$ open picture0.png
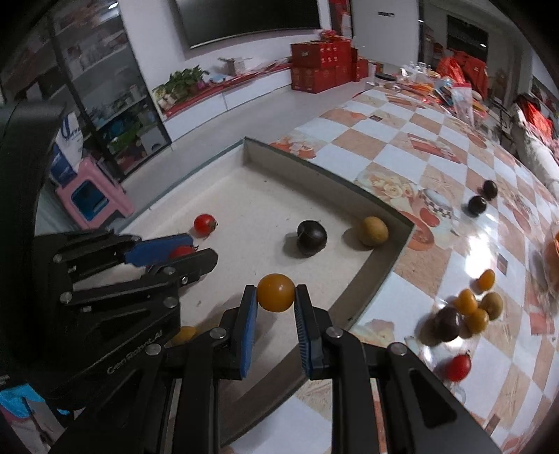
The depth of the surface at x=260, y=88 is one hundred sixty-six centimetres.
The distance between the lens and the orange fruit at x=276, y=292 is eleven centimetres.
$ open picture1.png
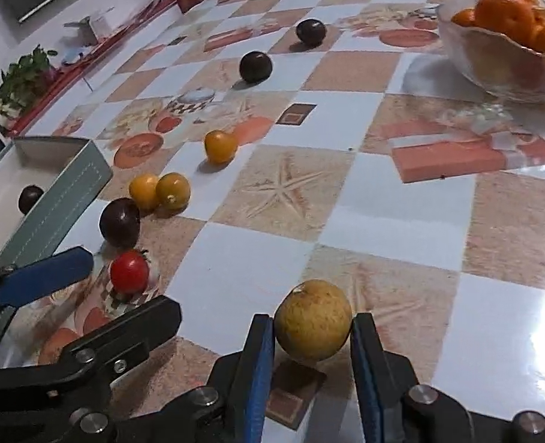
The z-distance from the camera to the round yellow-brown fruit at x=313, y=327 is eleven centimetres.
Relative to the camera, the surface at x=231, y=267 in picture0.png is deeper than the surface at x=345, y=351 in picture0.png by eleven centimetres.
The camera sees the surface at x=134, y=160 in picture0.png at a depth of one hundred thirty centimetres.
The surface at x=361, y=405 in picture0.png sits four centimetres from the camera.
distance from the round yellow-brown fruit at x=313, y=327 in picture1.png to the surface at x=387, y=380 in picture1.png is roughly three centimetres
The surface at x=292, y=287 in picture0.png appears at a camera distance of twelve centimetres.
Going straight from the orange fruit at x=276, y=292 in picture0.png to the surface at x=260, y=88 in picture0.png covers two hundred twelve centimetres.
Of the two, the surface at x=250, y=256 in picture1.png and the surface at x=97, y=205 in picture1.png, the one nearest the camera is the surface at x=250, y=256 in picture1.png.
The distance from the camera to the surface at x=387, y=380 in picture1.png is eight centimetres.
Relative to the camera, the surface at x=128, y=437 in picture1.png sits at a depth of seven centimetres.
